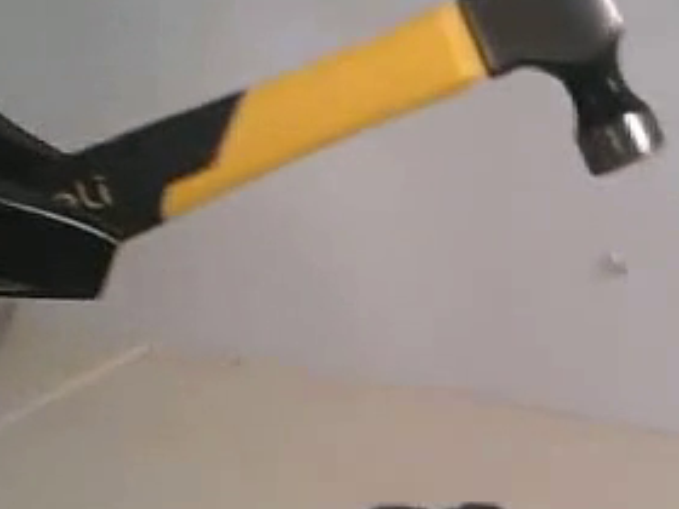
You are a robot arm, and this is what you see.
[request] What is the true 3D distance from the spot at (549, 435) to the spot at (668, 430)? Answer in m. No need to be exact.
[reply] Around 0.09 metres, point to point.
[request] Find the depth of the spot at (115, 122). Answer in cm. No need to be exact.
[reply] Depth: 94 centimetres.
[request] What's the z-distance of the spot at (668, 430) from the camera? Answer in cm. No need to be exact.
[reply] Roughly 80 centimetres from the viewpoint.
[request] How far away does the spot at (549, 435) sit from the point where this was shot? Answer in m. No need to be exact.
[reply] Roughly 0.84 metres.
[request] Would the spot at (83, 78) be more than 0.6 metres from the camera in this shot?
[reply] yes
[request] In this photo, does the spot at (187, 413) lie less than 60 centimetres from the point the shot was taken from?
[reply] no
